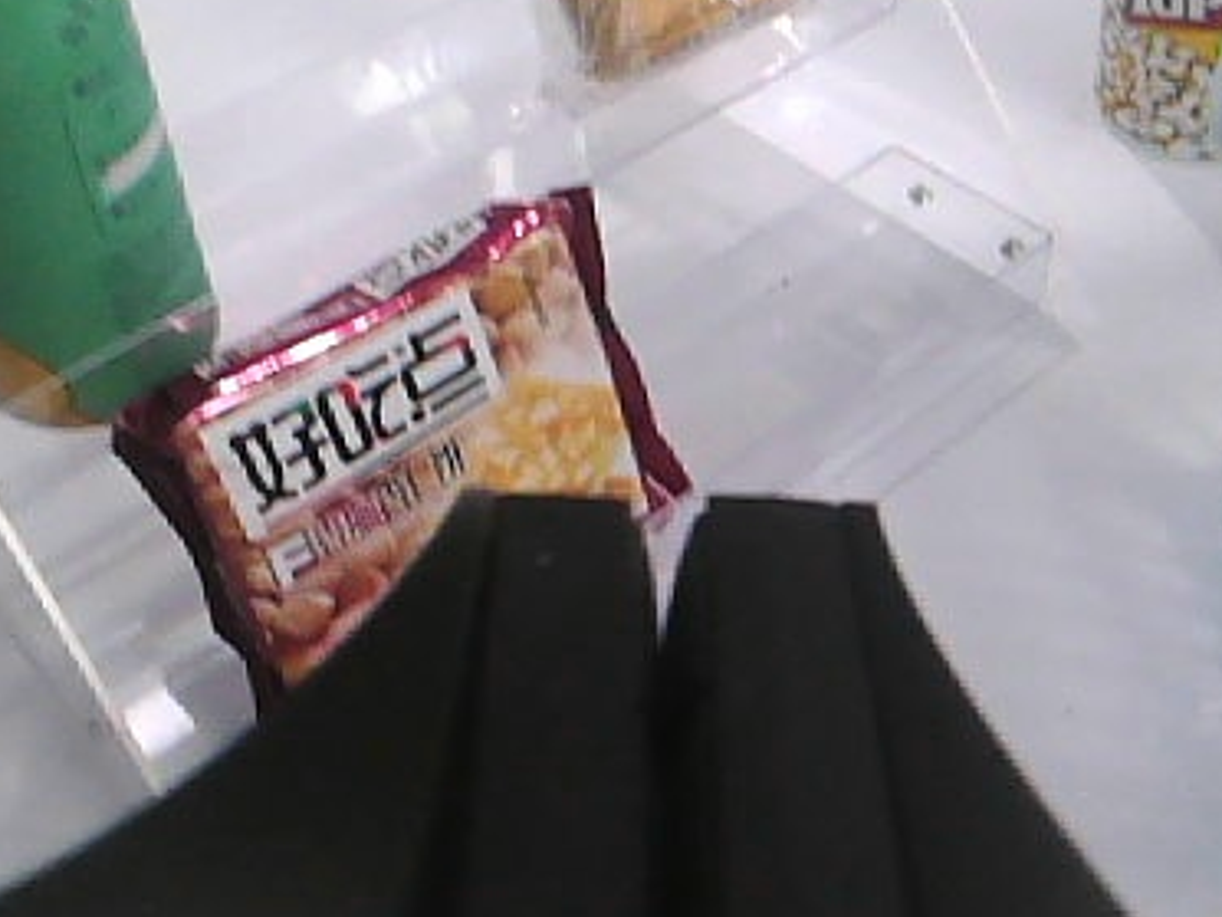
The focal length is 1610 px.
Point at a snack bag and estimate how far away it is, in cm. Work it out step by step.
Location: (307, 458)
Opposite edges: (187, 550), (619, 334)
Span in the image = √((619 - 187)² + (550 - 334)²) = 483 px
Physical span ≈ 13.6 cm
Distance from the camera = focal length × physical span / span in the image = 1610 × 13.6 / 483 = 45.3 cm
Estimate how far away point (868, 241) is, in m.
0.63
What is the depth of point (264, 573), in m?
0.41
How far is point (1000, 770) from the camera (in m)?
0.09
